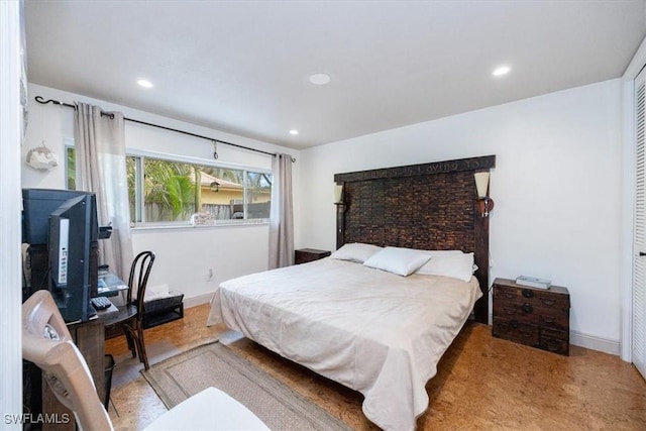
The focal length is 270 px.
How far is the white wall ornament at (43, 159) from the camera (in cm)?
236.7
